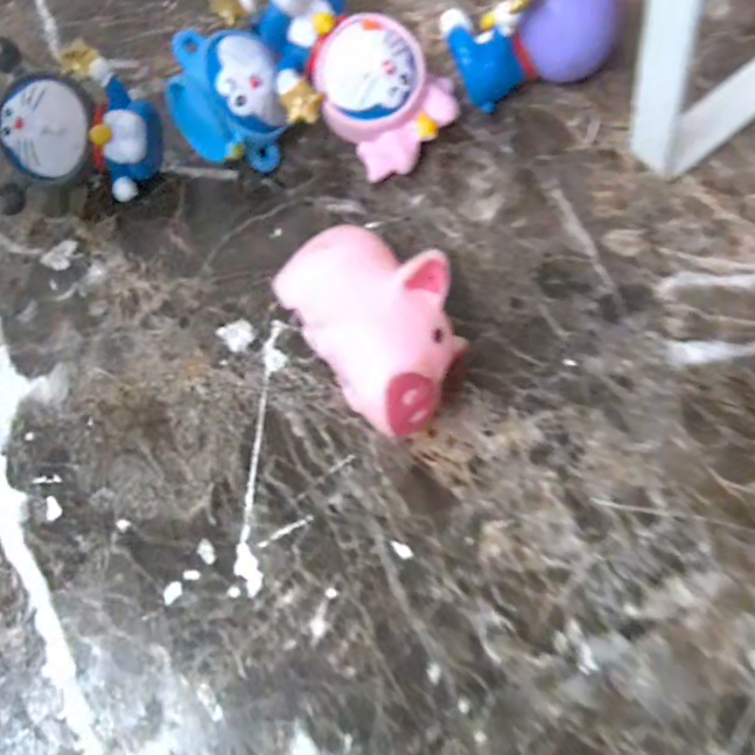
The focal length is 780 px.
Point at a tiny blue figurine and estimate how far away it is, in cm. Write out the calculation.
Location: (232, 114)
Edges: (183, 31), (303, 69)
Span in pixels = √((303 - 183)² + (69 - 31)²) = 126 px
Actual span ≈ 3.4 cm
Depth = focal length · actual span / span in pixels = 780 · 3.4 / 126 = 21.0 cm
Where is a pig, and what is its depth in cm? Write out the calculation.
Location: (364, 305)
Edges: (329, 230), (440, 393)
Span in pixels = √((440 - 329)² + (393 - 230)²) = 197 px
Actual span ≈ 4.1 cm
Depth = focal length · actual span / span in pixels = 780 · 4.1 / 197 = 16.2 cm
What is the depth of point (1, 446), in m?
0.196
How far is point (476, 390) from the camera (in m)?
0.177
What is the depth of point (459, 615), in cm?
15.7
